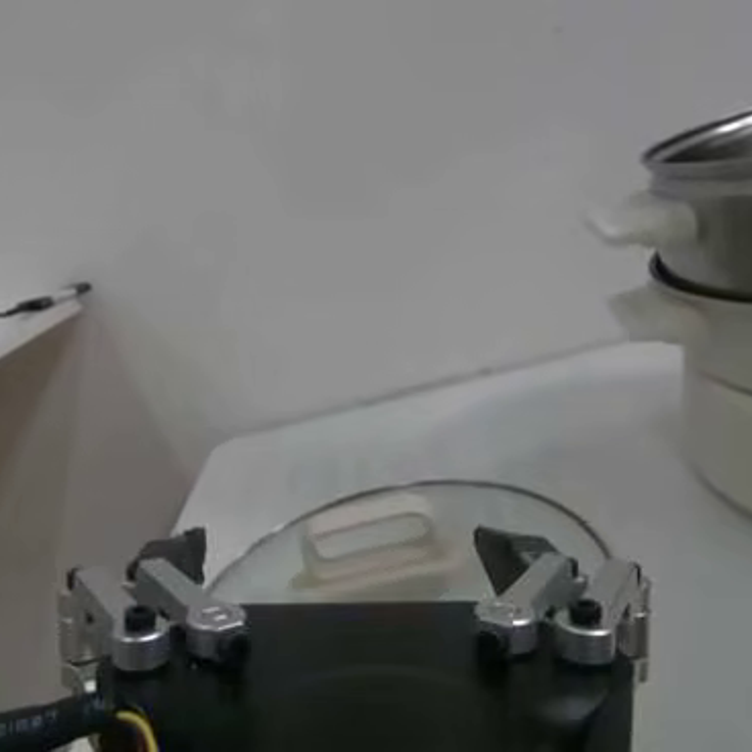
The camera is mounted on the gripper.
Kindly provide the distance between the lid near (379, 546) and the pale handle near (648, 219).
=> 249mm.
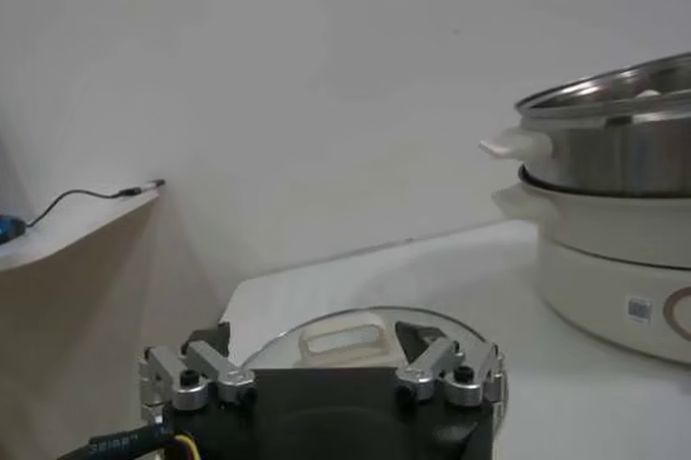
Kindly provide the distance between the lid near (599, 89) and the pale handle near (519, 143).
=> 196mm.
